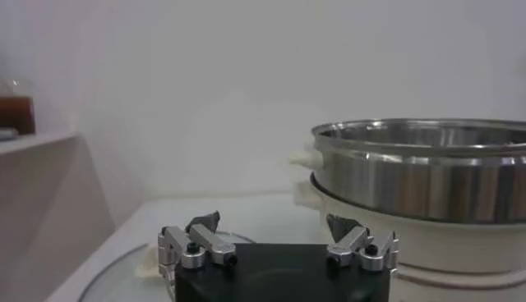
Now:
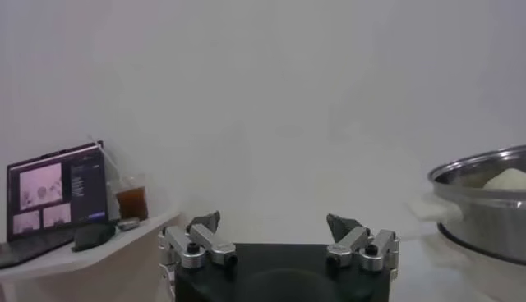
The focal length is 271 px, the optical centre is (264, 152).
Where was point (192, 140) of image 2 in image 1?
[100, 57]
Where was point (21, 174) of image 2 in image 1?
out of view
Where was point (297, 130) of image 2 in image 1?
[217, 70]
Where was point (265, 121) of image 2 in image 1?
[186, 53]
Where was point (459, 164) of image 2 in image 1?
[342, 126]
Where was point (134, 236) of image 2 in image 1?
[7, 148]
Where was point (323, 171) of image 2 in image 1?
[236, 117]
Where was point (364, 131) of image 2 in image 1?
[282, 85]
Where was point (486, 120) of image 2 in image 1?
[385, 97]
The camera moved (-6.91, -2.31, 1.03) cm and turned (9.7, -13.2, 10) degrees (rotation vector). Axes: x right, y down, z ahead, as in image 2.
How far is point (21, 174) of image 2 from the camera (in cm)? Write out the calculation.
Same point in image 1: out of view, so can't triangulate
Depth by eye ≈ 91.0 cm
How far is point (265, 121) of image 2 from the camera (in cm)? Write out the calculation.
Same point in image 1: (186, 53)
Lens distortion: small
With the camera's turn undone = (186, 53) rotated by (-9.7, 13.2, -10) degrees = (241, 114)
Parallax in x = 241 - 265 = -24 px
Pixels from centre = 241 - 264 = -23 px
Depth = (focal length × move right - pixels from centre × move ahead) / parallax = (271 × (-6.91) - (-23) × 1.03) / (-24) = (-1872.61 - (-23.69)) / (-24) = -1848.92 / (-24) = 77.0 cm
